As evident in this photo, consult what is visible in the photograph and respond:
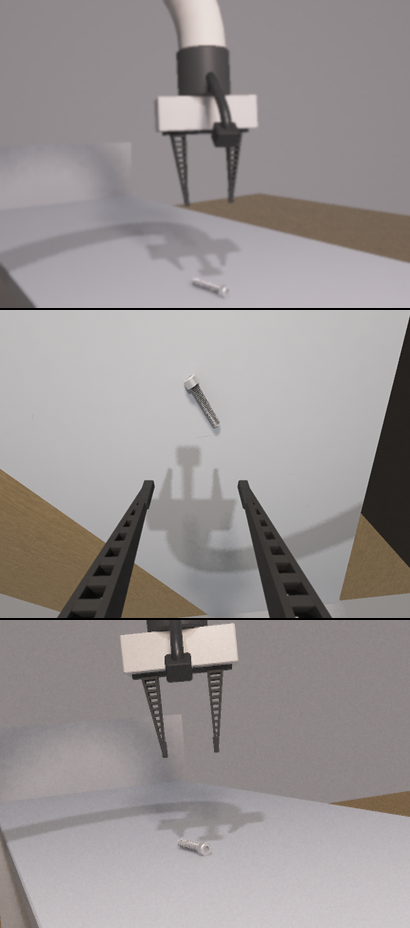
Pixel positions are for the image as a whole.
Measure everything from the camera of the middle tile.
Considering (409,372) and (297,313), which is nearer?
(297,313)

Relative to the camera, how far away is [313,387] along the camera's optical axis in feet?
0.646

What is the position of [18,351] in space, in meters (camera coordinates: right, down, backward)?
(-0.189, -0.114, -0.169)

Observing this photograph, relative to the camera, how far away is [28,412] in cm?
20.7

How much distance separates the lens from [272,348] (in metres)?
0.174

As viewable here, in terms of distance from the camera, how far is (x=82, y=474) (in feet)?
0.875

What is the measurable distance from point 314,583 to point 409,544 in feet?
1.455

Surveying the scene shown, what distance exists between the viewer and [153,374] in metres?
0.185

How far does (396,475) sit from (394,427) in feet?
0.581

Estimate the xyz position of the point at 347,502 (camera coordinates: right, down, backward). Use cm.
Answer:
(25.8, 7.0, -31.8)

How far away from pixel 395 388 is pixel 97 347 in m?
0.774

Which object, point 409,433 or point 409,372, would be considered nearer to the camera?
point 409,372

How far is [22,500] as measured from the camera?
57.27 inches

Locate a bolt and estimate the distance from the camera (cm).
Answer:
(201,398), 19.0 cm

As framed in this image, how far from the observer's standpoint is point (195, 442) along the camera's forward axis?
0.237 meters

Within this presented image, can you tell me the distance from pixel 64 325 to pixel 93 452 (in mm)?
145

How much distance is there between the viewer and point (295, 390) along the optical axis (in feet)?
0.653
